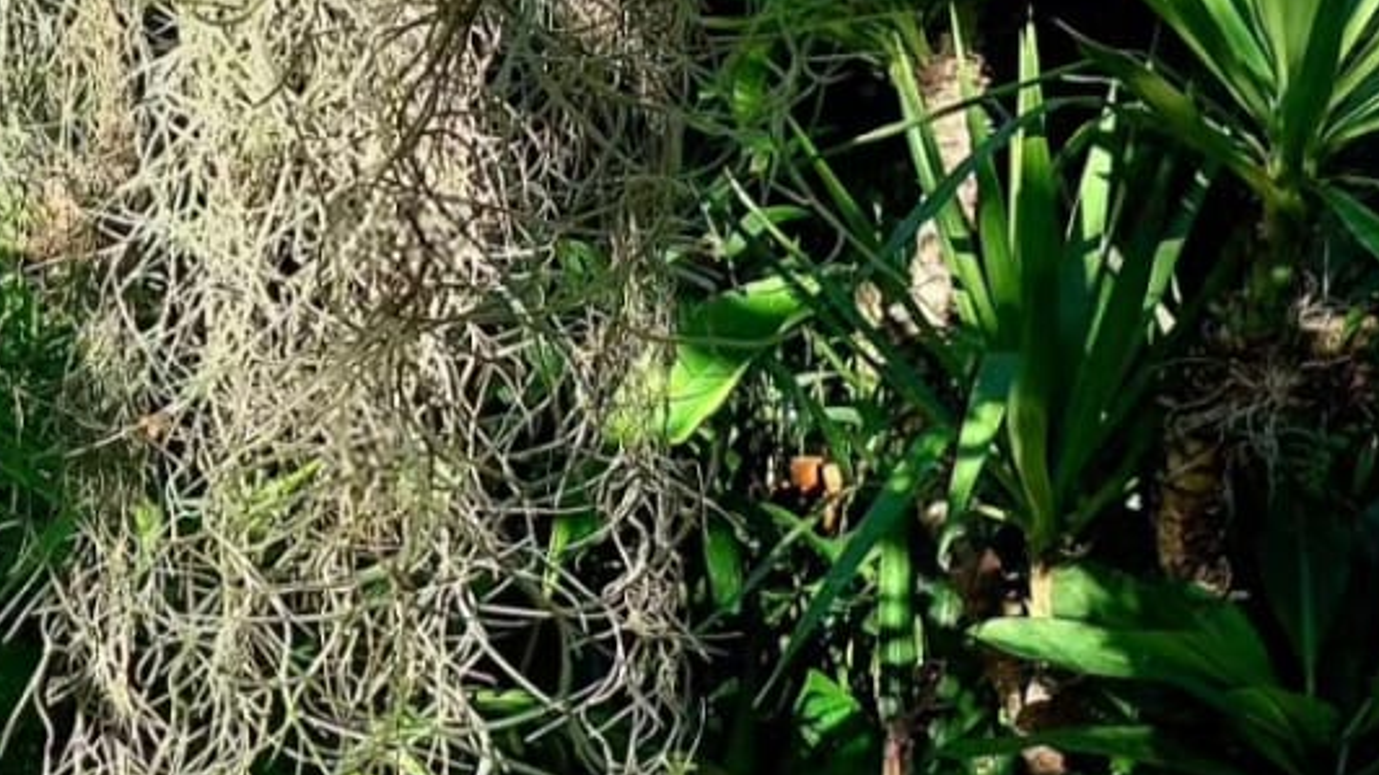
Query: please estimate depth for the yucca plant located at (1048, 301)
Result: about 3.34 m
Query: If you measured straight from the yucca plant located at (1048, 301) to the surface at (447, 732) with a ruler, what would you get?
Result: about 1.24 m
Query: Report the depth value at the surface at (325, 379).
Result: about 2.13 m
Query: For this image, is the surface at (597, 6) less than 1 m away from the camera?
Result: no
